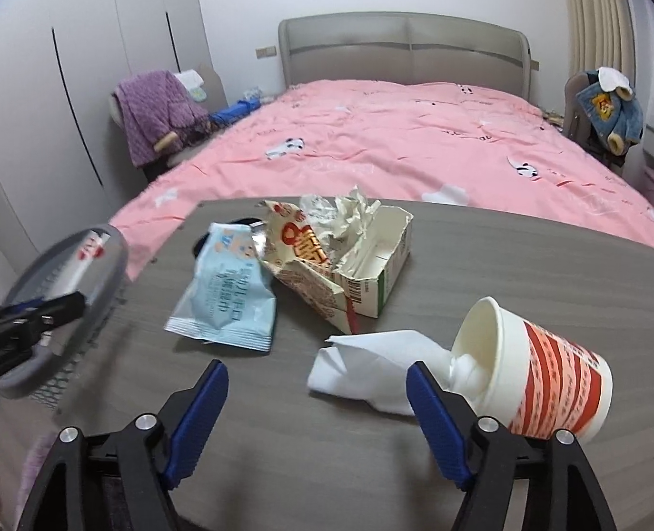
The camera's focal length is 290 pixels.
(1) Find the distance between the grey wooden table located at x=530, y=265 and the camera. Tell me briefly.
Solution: It's roughly 21.4 centimetres from the lens.
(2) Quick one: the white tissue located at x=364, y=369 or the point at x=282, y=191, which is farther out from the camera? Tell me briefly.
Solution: That would be the point at x=282, y=191.
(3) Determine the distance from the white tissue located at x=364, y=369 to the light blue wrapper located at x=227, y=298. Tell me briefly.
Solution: The distance is about 10.2 centimetres.
